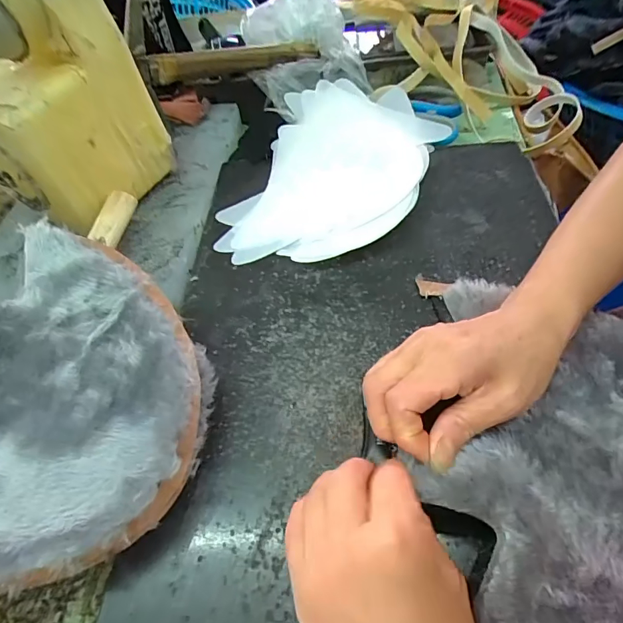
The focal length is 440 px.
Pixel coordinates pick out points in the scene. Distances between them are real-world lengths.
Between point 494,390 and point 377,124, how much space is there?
33.3 centimetres

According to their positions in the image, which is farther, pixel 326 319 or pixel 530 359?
pixel 326 319

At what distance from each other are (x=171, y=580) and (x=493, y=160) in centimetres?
41.8

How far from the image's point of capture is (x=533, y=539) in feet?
0.648

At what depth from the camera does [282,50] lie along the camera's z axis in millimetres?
510

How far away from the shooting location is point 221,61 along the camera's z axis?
1.589ft

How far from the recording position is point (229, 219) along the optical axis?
41.0 cm

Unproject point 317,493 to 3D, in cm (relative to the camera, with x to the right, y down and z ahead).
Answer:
(0.3, 8.8, 21.3)

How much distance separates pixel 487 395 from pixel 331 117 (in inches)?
13.85

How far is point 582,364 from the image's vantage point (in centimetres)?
26.6

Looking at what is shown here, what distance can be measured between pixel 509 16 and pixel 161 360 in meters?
1.400

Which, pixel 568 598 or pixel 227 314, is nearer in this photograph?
pixel 568 598

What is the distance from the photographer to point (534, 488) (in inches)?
8.46

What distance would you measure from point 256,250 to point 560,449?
0.263 meters

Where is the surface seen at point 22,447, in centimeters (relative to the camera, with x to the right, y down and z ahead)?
(-15.8, 7.5, 24.6)

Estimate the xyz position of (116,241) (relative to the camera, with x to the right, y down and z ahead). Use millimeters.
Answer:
(-166, -59, 384)

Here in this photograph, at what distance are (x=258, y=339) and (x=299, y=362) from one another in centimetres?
3.8

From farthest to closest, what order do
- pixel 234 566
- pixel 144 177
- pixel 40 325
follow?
pixel 144 177 → pixel 40 325 → pixel 234 566

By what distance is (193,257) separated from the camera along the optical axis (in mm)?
385

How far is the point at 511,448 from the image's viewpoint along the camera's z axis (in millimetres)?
230

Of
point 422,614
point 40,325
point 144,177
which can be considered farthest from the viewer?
point 144,177

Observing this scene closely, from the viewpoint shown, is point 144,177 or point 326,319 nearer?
point 326,319

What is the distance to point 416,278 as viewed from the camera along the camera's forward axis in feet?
1.114
